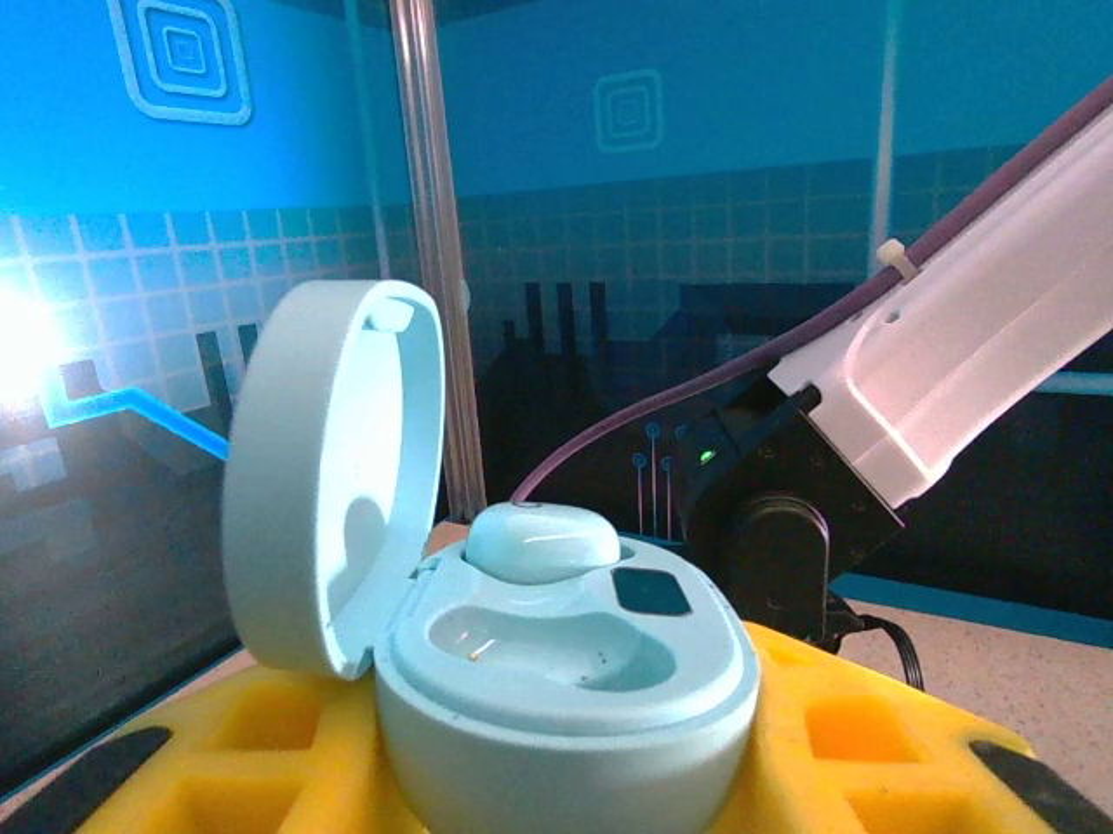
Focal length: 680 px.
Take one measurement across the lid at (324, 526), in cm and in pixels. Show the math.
Real span ≈ 3.5 cm
Edge pixels: (304, 670), (360, 281)
Apparent span = √((360 − 304)² + (670 − 281)²) = 393 px
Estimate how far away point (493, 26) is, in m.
0.739
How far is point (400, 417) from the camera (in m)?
0.096
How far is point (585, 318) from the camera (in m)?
0.782
